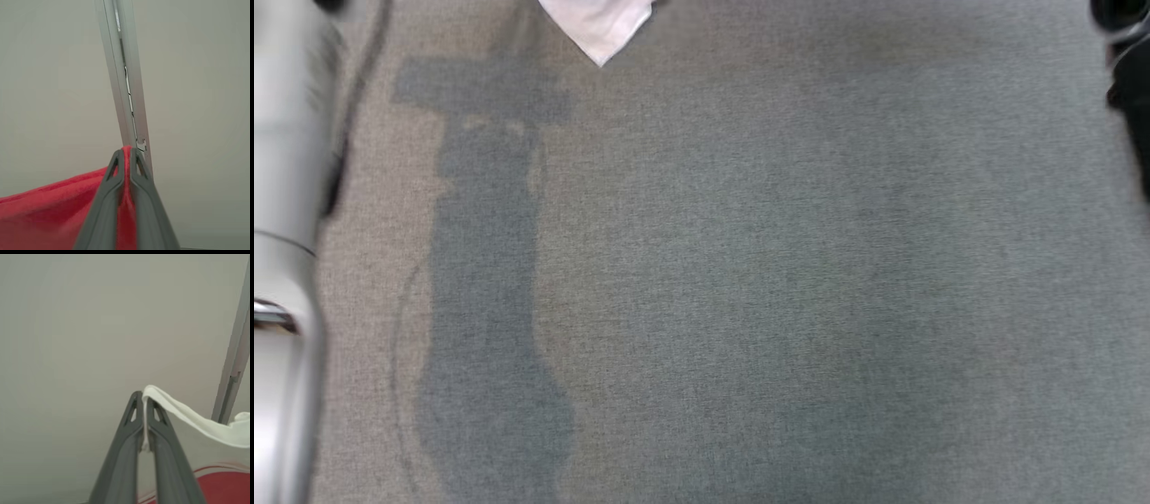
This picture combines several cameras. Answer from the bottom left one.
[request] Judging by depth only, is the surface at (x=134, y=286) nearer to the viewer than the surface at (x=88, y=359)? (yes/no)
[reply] Yes
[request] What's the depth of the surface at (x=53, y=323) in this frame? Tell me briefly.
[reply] The camera is separated from the surface at (x=53, y=323) by 0.326 metres.
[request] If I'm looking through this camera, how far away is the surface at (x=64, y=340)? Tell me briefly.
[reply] The range from the camera to the surface at (x=64, y=340) is 0.340 metres.
